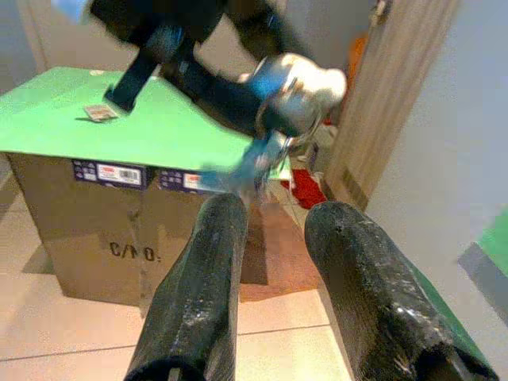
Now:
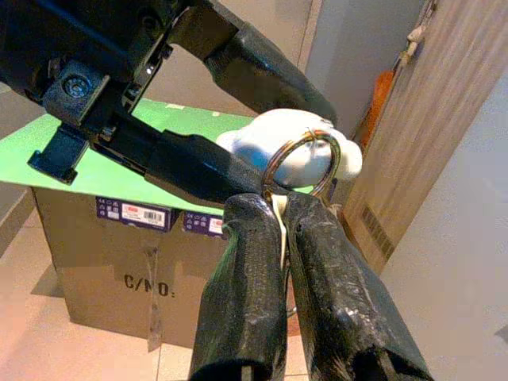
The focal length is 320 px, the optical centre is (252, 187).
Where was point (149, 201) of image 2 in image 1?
[123, 160]
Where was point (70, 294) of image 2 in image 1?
[59, 268]
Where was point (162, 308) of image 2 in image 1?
[150, 273]
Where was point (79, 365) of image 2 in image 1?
[74, 334]
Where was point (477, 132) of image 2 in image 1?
[437, 76]
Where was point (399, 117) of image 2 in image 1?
[372, 78]
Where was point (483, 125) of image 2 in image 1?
[442, 68]
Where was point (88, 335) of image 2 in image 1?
[81, 307]
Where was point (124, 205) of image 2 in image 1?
[99, 166]
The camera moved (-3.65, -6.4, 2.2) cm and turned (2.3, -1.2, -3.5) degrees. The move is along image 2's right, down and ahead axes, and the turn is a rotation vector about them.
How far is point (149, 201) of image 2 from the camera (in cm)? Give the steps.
Same point in image 1: (123, 160)
Lens distortion: small
With the camera's turn undone = (123, 160) rotated by (-2.3, 1.2, 3.5) degrees = (133, 166)
Disparity in y = 166 - 201 = -35 px
Pixels from centre = 166 - 187 = -21 px
Depth = (focal length * move down - pixels from centre * move ahead) / disparity = (320 * (-6.4) - (-21) * 2.2) / (-35) = (-2048 - (-46.2)) / (-35) = -2001.8 / (-35) = 57.2 cm
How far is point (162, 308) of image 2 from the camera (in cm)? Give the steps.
Same point in image 1: (150, 273)
Lens distortion: small
With the camera's turn undone = (150, 273) rotated by (-2.3, 1.2, 3.5) degrees = (151, 280)
Disparity in y = 280 - 308 = -28 px
Pixels from centre = 280 - 187 = 93 px
Depth = (focal length * move down - pixels from centre * move ahead) / disparity = (320 * (-6.4) - 93 * 2.2) / (-28) = (-2048 - 204.6) / (-28) = -2252.6 / (-28) = 80.5 cm
